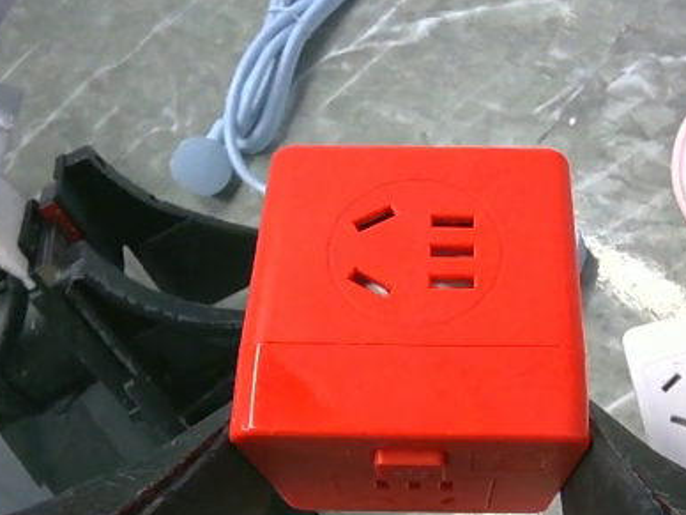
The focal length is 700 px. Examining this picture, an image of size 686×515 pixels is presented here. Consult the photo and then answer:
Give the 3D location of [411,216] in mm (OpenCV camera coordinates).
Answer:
(12, -7, 127)

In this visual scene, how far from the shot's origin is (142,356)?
0.28 m

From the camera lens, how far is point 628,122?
1.155ft

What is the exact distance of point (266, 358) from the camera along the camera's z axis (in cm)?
11.7

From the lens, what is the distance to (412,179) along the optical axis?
0.13m

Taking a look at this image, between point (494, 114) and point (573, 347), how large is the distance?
302mm

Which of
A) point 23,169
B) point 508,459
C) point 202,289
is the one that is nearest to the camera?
point 508,459

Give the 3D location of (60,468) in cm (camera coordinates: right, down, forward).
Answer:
(-18.4, 13.9, 47.5)

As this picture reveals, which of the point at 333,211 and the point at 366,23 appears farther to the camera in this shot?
the point at 366,23

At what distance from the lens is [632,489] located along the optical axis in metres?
0.08

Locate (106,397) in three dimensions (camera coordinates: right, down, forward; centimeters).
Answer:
(-15.3, 9.2, 47.4)

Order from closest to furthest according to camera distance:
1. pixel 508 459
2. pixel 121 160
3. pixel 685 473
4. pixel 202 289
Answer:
pixel 685 473 < pixel 508 459 < pixel 202 289 < pixel 121 160

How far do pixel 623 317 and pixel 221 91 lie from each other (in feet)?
1.05

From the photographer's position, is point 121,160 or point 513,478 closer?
point 513,478

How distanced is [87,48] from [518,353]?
57.0 centimetres

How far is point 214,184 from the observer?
18.10 inches

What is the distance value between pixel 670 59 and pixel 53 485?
457mm

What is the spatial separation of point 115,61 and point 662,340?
483 millimetres

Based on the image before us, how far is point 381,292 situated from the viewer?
0.400ft

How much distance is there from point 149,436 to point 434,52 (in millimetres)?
293

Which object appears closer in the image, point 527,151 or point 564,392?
point 564,392

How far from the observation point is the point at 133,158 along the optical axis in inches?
21.06

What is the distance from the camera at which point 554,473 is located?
11.8 centimetres
